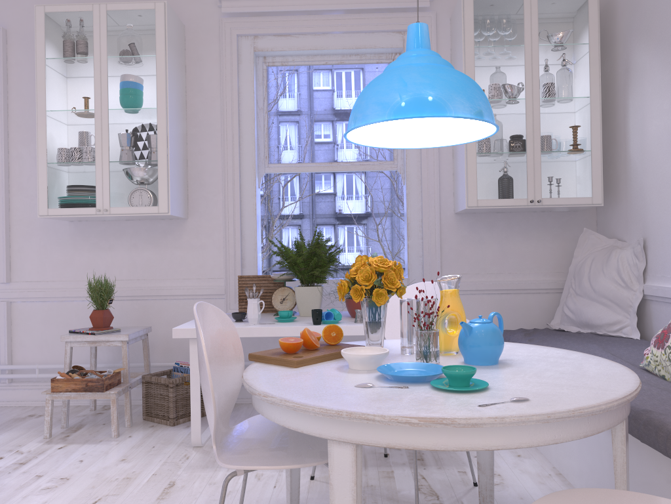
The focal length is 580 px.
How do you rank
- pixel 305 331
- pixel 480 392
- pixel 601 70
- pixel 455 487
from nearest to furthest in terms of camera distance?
1. pixel 480 392
2. pixel 305 331
3. pixel 455 487
4. pixel 601 70

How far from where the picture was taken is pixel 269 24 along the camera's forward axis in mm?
3926

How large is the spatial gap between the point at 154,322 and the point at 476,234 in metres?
2.25

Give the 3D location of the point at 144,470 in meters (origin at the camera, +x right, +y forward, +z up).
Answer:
(-0.88, 2.67, -1.00)

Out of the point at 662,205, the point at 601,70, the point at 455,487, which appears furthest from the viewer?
the point at 601,70

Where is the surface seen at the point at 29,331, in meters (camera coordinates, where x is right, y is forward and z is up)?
(-2.09, 3.96, -0.54)

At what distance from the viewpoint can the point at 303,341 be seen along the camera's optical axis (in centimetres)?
190

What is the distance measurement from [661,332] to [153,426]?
105 inches

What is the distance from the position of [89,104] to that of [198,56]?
812 millimetres

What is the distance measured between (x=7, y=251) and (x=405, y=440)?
3613 mm

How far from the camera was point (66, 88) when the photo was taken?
11.7ft

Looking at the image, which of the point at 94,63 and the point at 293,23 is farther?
the point at 293,23

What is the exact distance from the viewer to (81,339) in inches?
132

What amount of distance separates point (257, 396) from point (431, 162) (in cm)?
272

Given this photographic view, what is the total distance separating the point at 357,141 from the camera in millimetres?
2307

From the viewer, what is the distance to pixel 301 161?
4.07m

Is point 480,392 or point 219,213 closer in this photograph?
point 480,392

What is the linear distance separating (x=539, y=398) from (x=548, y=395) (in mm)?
43

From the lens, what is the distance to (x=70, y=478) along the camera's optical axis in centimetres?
259

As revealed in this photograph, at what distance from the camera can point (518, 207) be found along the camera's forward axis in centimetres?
350

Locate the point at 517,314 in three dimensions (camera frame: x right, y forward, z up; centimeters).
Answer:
(122, 388, -42)

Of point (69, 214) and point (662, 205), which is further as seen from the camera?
point (69, 214)

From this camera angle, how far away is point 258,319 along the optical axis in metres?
3.06
